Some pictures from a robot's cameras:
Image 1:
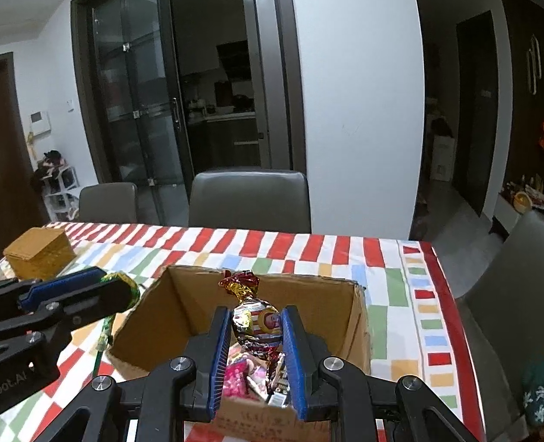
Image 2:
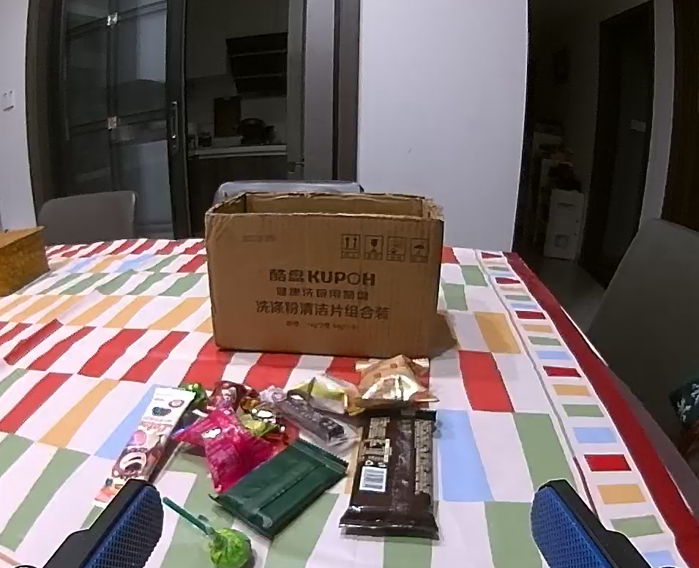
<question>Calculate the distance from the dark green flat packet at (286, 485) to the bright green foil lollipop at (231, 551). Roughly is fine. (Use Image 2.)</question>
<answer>About 7 centimeters, straight-line.</answer>
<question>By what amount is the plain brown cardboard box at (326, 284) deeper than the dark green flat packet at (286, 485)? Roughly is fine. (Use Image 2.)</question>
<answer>Approximately 16 centimeters.</answer>
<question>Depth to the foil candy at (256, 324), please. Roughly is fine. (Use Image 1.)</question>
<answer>Close to 11 centimeters.</answer>
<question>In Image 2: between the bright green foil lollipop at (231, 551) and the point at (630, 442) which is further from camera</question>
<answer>I think the point at (630, 442).</answer>
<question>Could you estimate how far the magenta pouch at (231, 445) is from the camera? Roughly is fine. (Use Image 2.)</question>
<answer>Close to 30 centimeters.</answer>
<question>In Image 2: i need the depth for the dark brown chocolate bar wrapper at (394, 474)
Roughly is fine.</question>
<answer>29 centimeters.</answer>
